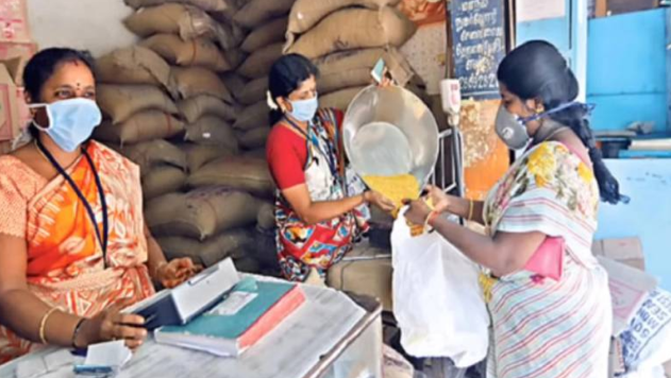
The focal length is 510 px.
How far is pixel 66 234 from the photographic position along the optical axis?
111cm

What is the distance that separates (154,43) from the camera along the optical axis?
2.63 metres

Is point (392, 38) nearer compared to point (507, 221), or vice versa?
point (507, 221)

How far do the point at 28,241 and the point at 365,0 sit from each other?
1.64 metres

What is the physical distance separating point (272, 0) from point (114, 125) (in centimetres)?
103

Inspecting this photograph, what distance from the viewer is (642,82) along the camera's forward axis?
2.89 meters

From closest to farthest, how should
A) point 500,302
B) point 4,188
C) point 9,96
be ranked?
1. point 4,188
2. point 500,302
3. point 9,96

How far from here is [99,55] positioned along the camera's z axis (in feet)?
8.66

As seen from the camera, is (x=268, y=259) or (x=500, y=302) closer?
(x=500, y=302)

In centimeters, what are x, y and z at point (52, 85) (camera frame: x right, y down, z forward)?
(-66, -24, 118)

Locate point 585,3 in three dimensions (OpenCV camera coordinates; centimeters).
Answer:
(100, -74, 204)

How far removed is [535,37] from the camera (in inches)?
81.9

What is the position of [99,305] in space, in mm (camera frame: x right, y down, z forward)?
(-536, 265, 1152)

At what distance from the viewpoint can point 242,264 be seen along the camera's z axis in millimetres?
2641

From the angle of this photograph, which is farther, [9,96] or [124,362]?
[9,96]

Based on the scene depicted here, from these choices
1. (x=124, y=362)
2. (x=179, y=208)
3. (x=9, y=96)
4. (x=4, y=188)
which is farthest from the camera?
(x=179, y=208)

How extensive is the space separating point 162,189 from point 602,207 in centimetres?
227

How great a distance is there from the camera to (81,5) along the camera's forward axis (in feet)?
8.44

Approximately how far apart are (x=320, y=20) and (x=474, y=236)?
60.2 inches

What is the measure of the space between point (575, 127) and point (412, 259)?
0.63 m

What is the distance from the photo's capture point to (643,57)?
9.48 feet

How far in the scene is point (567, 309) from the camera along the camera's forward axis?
4.01 ft

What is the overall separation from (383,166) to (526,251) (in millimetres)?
485
